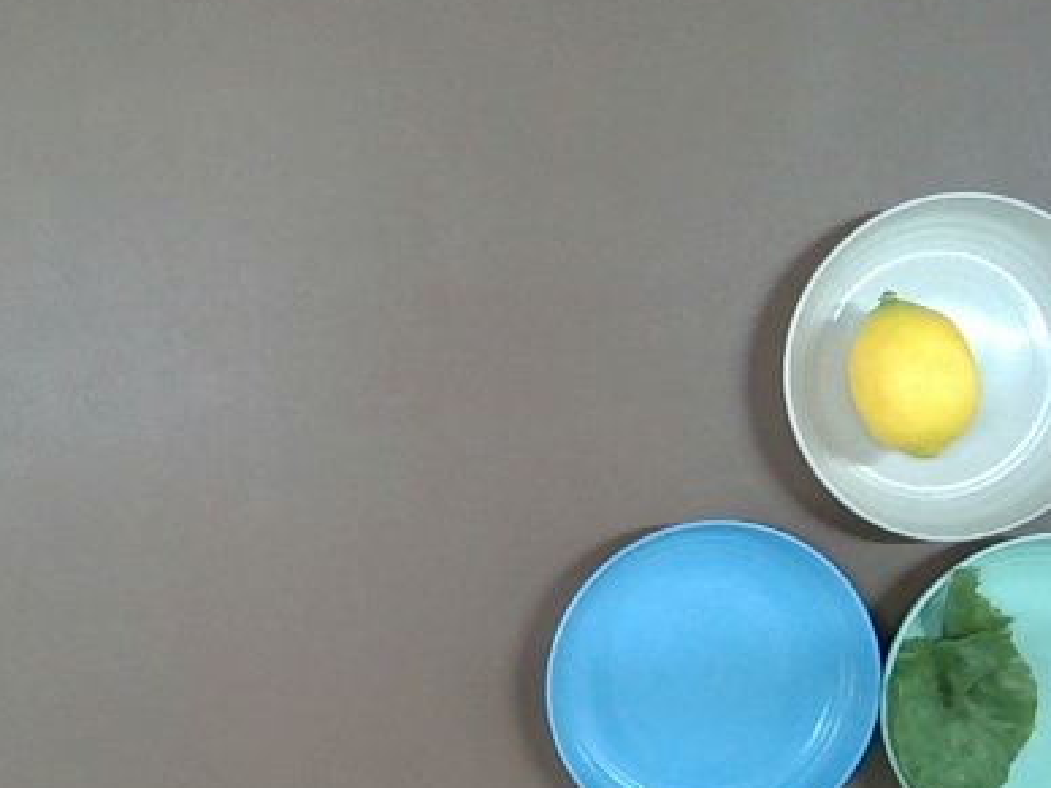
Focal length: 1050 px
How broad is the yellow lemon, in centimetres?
7cm
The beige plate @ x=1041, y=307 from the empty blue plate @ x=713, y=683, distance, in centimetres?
29cm
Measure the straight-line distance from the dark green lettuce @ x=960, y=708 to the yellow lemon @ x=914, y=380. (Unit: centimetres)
20cm
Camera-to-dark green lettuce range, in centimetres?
63cm
